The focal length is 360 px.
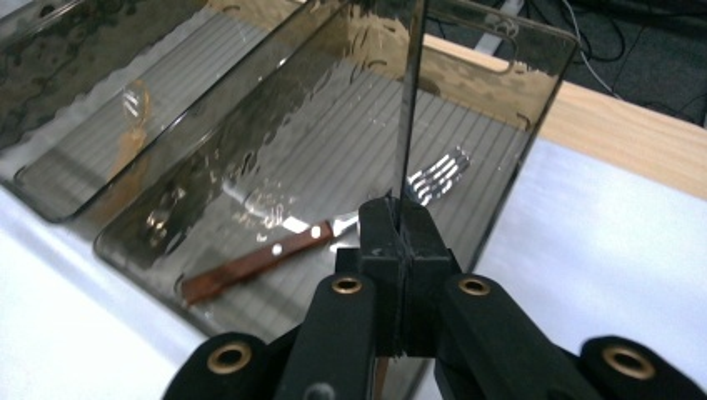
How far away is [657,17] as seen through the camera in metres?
1.404

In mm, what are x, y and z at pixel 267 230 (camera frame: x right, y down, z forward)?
(-59, 21, 248)

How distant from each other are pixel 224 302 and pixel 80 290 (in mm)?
96

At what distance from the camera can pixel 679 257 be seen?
0.229 meters

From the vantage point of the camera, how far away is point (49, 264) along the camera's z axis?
0.242 metres

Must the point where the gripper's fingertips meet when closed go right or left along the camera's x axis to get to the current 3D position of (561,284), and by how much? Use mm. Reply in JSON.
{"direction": "right", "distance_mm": 120}

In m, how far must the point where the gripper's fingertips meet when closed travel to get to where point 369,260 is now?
0.037

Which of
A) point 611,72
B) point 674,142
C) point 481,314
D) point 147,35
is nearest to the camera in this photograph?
point 481,314

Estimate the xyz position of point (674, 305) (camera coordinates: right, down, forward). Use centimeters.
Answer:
(19.1, 6.3, 21.5)

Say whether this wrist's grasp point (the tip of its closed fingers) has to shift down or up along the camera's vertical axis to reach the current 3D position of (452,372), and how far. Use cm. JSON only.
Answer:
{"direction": "down", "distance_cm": 2.7}

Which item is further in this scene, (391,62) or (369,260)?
(391,62)

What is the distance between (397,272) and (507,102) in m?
0.255

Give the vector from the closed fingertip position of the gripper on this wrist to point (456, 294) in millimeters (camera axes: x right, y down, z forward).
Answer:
(11, 11, -44)

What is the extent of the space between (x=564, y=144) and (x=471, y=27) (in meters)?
0.125

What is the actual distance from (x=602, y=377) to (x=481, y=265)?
184 millimetres

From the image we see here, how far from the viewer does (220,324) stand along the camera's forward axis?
22.0cm

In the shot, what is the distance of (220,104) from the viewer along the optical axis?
22.1 centimetres

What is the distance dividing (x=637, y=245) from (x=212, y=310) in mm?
275

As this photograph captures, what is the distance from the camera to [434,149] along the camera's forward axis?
0.278 m

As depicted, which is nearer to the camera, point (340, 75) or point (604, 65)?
point (340, 75)

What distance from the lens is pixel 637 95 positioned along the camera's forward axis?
4.018 ft

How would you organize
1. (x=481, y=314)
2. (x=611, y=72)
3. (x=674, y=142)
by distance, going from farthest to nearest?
(x=611, y=72) > (x=674, y=142) > (x=481, y=314)

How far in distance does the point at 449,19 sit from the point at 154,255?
10.32 inches

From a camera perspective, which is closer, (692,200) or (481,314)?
(481,314)

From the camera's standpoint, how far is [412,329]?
7.9cm

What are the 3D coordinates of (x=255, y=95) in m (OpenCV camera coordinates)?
(-0.065, -0.069, 0.241)

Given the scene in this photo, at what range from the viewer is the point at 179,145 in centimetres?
20.7
